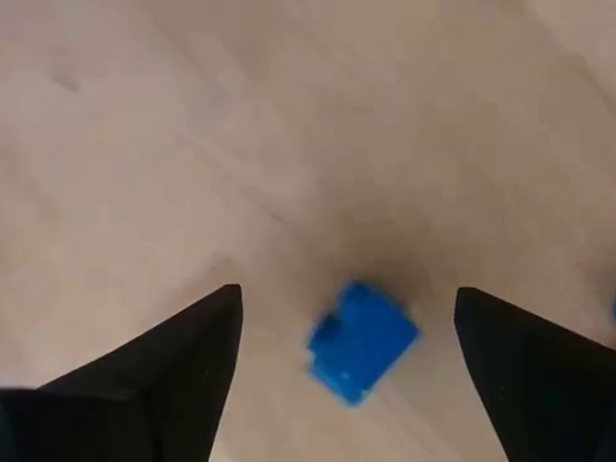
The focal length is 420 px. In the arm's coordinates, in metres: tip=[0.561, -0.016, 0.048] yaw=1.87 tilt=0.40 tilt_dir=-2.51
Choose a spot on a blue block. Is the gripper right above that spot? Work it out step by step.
Blue block: at (362, 335)
Spot straight below the gripper: (359, 292)
Offset right in the picture ≈ 0.001 m
Offset up in the picture ≈ -0.015 m
Picture right, in the arm's axes = (cos(yaw), sin(yaw)) = (cos(1.87), sin(1.87)) = (-0.295, 0.956)
Picture up, in the arm's axes = (-sin(yaw), cos(yaw)) = (-0.956, -0.295)
Move = offset right × picture right + offset up × picture up = 0.001 × (-0.295, 0.956) + (-0.015) × (-0.956, -0.295) = (0.014, 0.005) m
New position = tip + move = (0.561, -0.016) + (0.014, 0.005) = (0.575, -0.011) m
Distance to move = √(0.014² + 0.005²) = 0.015 m
Lined up (within 0.02 m)? 0.015 < 0.02, so yes
